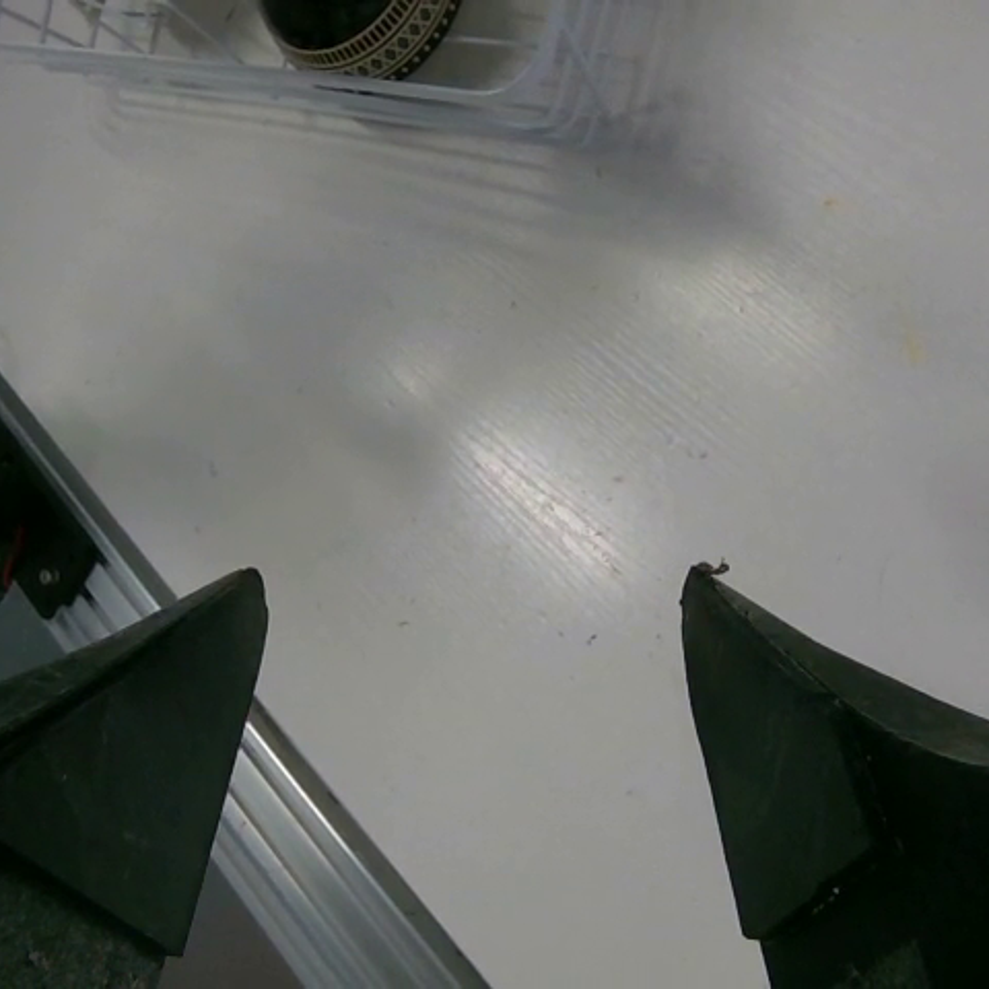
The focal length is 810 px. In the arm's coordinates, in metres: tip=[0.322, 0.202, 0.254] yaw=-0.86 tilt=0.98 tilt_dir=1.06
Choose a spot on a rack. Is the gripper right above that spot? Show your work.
Rack: at (553, 71)
Where the gripper would land: (735, 539)
Error right in the picture ≈ -0.086 m
Error up in the picture ≈ 0.233 m
Picture right, in the arm's axes = (cos(yaw), sin(yaw)) = (cos(-0.86), sin(-0.86)) = (0.652, -0.758)
Picture up, in the arm's axes = (-sin(yaw), cos(yaw)) = (0.758, 0.652)
Move = error right × picture right + error up × picture up = -0.086 × (0.652, -0.758) + 0.233 × (0.758, 0.652) = (0.121, 0.217) m
Target = tip + move = (0.322, 0.202) + (0.121, 0.217) = (0.443, 0.419) m
Length of the move = √(0.121² + 0.217²) = 0.248 m
Lined up (within 0.02 m)? 0.248 ≥ 0.02, so no
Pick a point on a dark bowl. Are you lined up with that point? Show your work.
Dark bowl: at (380, 40)
Where the gripper would land: (735, 539)
Error right in the picture ≈ -0.153 m
Error up in the picture ≈ 0.239 m
Picture right, in the arm's axes = (cos(yaw), sin(yaw)) = (cos(-0.86), sin(-0.86)) = (0.652, -0.758)
Picture up, in the arm's axes = (-sin(yaw), cos(yaw)) = (0.758, 0.652)
Move = error right × picture right + error up × picture up = -0.153 × (0.652, -0.758) + 0.239 × (0.758, 0.652) = (0.081, 0.272) m
Target = tip + move = (0.322, 0.202) + (0.081, 0.272) = (0.403, 0.474) m
Length of the move = √(0.081² + 0.272²) = 0.284 m
Lined up (within 0.02 m)? 0.284 ≥ 0.02, so no
